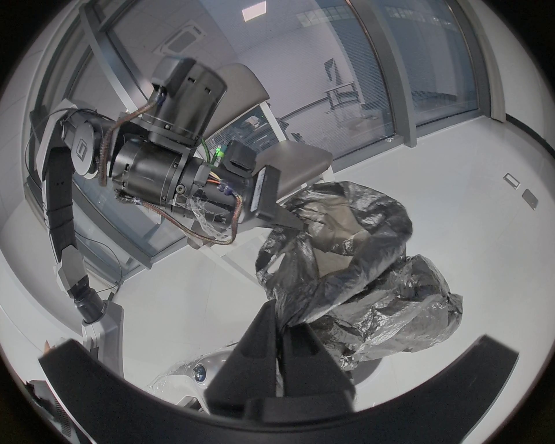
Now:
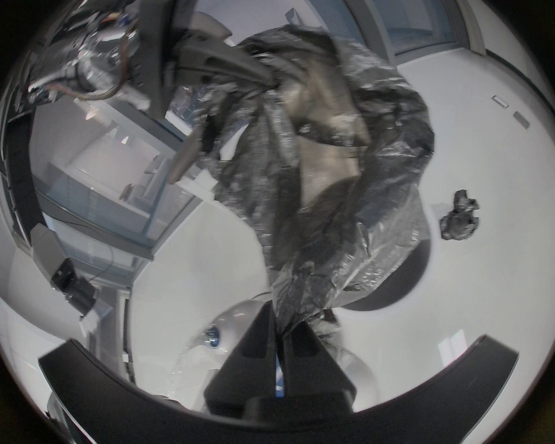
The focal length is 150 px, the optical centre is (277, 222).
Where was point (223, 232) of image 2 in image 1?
[224, 271]
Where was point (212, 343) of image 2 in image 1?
[197, 378]
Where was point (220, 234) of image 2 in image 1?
[221, 271]
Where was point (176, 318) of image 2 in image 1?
[158, 334]
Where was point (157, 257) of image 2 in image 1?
[155, 267]
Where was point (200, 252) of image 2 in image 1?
[198, 281]
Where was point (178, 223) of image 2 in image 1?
[184, 244]
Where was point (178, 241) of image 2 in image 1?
[180, 261]
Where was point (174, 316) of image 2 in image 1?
[157, 330]
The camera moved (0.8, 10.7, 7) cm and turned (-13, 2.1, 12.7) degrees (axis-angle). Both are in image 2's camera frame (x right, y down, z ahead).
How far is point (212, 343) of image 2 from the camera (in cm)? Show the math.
In image 1: (197, 378)
Lens distortion: too large to triangulate
Depth ≈ 23.5 cm
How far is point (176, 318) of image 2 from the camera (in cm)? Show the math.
In image 1: (158, 334)
Lens distortion: too large to triangulate
Depth ≈ 79.7 cm
